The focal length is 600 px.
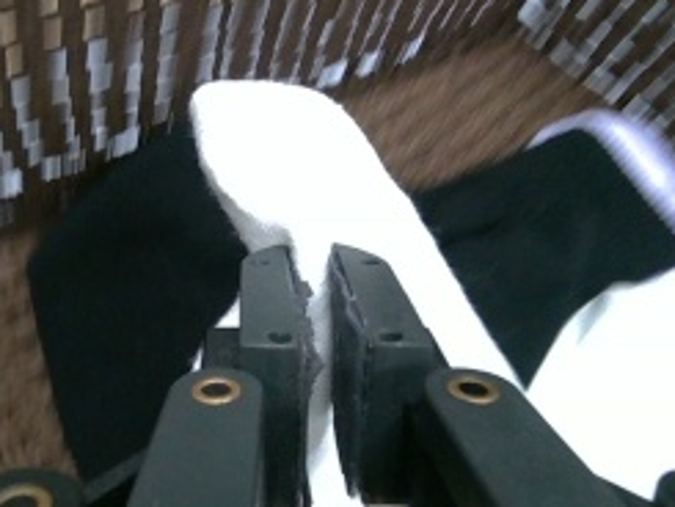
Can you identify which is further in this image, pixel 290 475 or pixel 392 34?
pixel 392 34

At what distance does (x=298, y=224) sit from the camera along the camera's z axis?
0.387 feet

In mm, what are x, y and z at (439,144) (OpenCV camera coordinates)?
(44, -49, 279)

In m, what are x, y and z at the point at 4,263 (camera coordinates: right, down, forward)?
(-0.117, 0.003, 0.195)

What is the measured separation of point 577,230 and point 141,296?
6.21 inches

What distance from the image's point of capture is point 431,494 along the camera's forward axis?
76 millimetres

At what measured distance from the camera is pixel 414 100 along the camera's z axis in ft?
0.949

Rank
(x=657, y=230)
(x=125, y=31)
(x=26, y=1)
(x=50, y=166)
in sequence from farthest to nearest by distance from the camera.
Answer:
(x=657, y=230)
(x=50, y=166)
(x=125, y=31)
(x=26, y=1)

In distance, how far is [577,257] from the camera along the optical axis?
0.224m

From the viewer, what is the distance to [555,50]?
0.331 metres

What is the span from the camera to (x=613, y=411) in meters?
0.214

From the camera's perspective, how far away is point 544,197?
0.254 m

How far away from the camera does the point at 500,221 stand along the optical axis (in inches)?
8.84

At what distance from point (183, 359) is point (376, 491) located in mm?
115

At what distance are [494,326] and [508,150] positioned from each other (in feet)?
0.375

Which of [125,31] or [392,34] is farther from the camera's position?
[392,34]

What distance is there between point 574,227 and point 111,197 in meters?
0.166
